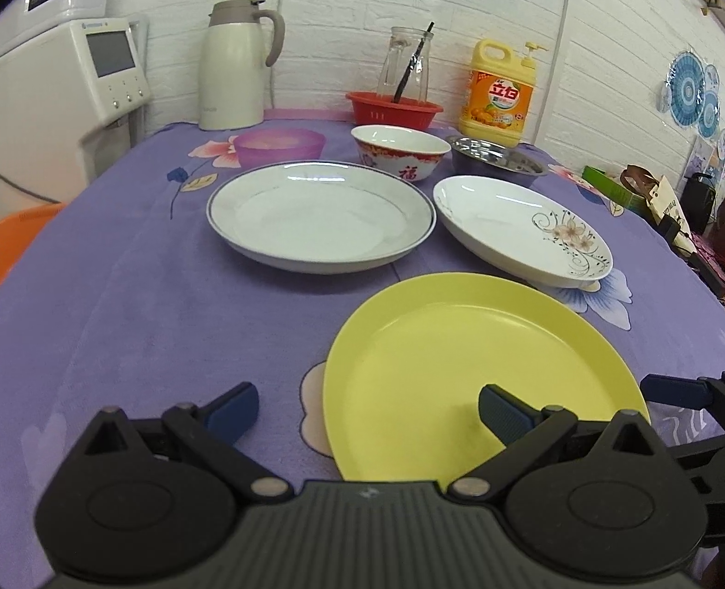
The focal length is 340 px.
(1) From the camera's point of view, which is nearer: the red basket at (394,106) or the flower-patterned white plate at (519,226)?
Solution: The flower-patterned white plate
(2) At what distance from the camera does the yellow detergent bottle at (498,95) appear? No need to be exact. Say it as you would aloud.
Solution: Fifty-eight centimetres
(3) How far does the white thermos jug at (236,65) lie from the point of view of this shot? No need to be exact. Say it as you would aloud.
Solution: Forty-seven centimetres
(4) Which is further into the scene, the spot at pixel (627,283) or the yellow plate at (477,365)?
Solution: The spot at pixel (627,283)
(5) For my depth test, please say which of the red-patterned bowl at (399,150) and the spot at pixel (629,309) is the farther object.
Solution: The red-patterned bowl at (399,150)
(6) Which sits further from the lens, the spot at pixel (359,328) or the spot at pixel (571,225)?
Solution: The spot at pixel (571,225)
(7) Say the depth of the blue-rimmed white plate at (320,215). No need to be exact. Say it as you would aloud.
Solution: Twenty-eight centimetres
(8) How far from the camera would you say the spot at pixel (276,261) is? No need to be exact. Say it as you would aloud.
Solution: Twenty centimetres
